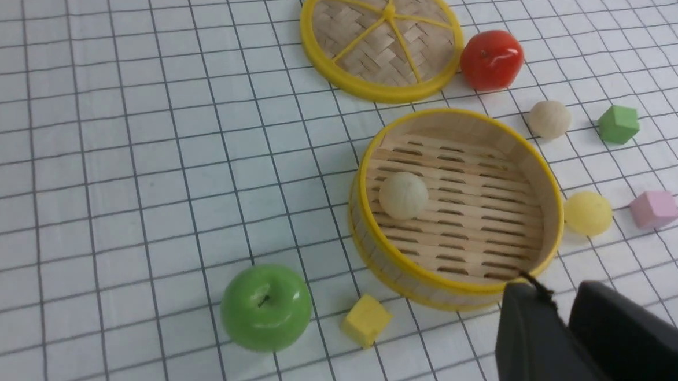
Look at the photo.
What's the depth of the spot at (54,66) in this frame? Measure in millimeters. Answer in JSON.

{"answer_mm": 622}

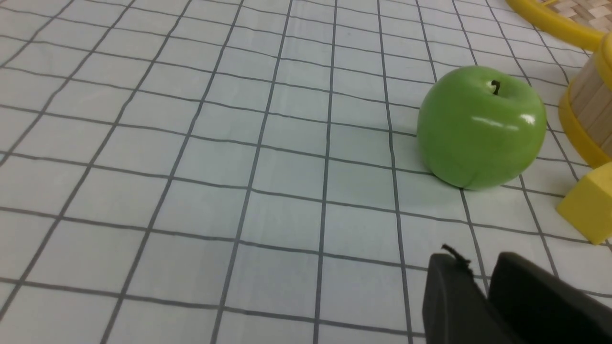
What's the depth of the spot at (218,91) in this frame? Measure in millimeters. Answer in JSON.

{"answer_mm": 337}

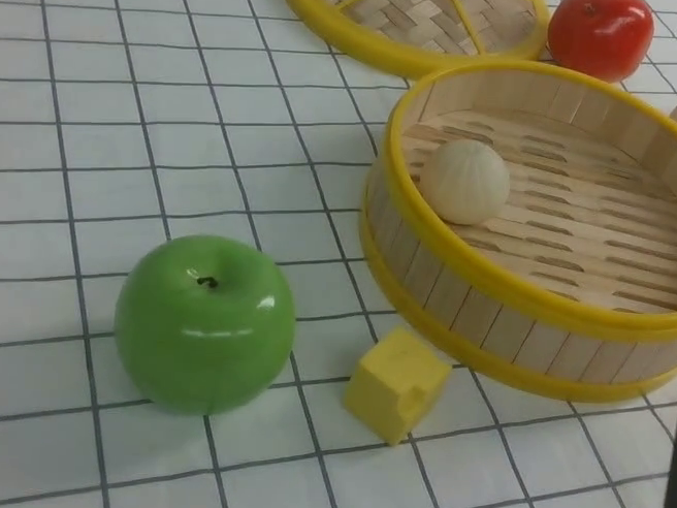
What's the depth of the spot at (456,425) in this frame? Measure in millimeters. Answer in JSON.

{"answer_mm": 477}

